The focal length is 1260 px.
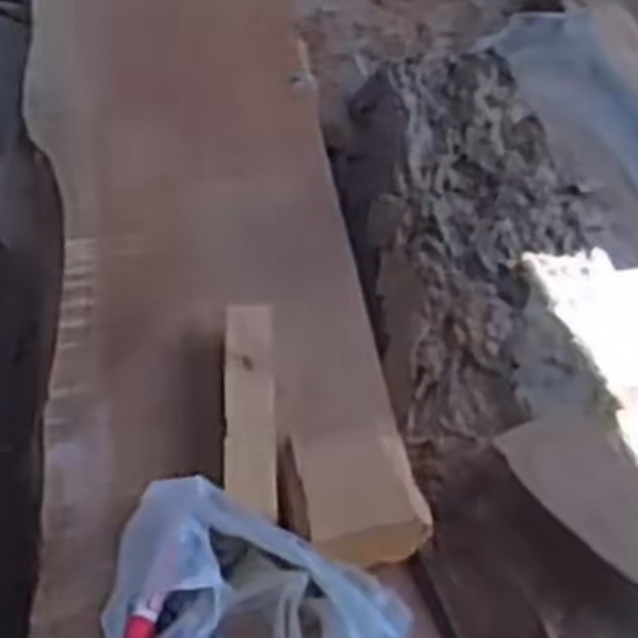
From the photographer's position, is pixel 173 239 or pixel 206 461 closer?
pixel 206 461

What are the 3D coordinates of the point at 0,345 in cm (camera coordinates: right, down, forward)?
(-33.6, 2.8, 131.7)

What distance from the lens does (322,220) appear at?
1100 mm

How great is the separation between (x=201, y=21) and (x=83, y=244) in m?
0.472

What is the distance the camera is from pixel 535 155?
1273mm

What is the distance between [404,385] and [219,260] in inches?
7.38

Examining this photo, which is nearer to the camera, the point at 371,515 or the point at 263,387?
the point at 371,515

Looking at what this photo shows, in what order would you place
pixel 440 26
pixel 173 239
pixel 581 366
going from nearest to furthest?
pixel 581 366 < pixel 173 239 < pixel 440 26

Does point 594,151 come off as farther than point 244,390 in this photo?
Yes

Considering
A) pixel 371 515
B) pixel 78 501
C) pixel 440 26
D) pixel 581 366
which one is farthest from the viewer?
pixel 440 26

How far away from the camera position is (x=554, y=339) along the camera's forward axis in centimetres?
100.1

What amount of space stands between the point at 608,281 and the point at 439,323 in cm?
16.1

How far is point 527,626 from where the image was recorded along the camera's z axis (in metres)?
0.811

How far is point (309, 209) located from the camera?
3.627 ft

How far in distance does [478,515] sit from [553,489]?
0.070m

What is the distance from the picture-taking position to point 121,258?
1066mm

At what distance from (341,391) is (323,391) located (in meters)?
0.013

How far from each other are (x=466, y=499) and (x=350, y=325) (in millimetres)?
187

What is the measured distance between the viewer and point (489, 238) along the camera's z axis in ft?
3.686

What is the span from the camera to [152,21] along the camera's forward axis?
1463 mm

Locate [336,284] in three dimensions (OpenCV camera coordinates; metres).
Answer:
(0.014, -0.029, 1.048)

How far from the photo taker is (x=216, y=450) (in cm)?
89.4

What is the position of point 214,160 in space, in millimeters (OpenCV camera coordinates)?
(-95, -143, 1143)
